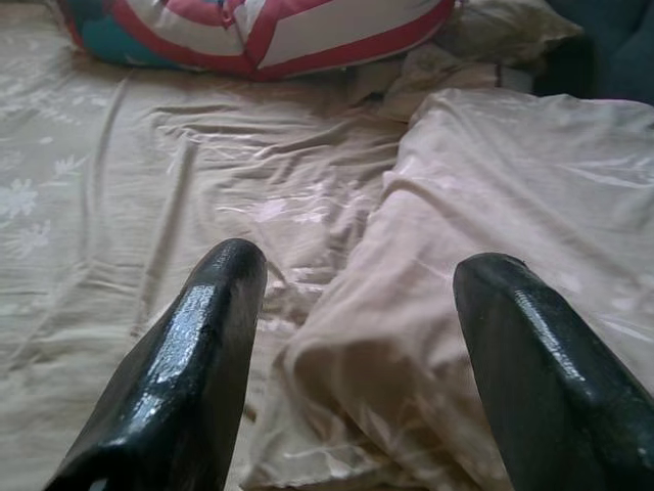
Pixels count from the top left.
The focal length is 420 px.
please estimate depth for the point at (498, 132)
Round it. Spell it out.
Fifty-eight centimetres
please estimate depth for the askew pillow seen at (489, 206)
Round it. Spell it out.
Forty-six centimetres
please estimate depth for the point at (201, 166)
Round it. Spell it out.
Sixty-eight centimetres
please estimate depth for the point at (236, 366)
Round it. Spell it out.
Eight centimetres
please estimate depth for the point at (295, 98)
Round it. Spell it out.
Eighty-four centimetres
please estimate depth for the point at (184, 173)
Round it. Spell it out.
Sixty-six centimetres
